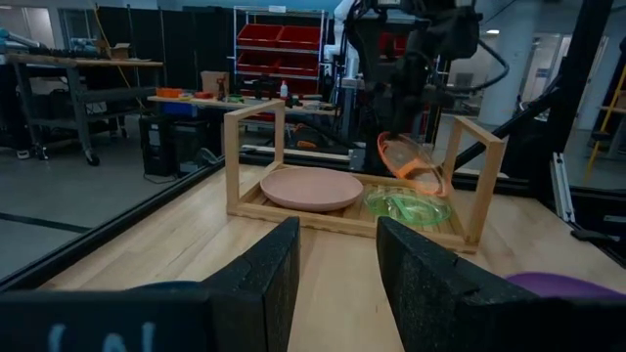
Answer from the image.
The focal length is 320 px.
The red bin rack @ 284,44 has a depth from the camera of 3.31 meters.
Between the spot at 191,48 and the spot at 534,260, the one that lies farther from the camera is the spot at 191,48.
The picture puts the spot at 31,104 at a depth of 3.29 meters.
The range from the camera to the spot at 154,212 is 0.53 meters.
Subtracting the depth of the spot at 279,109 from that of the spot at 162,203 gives -0.08 meters.
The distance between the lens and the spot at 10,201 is 2.39 meters.
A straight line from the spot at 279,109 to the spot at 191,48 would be 3.78 meters long.
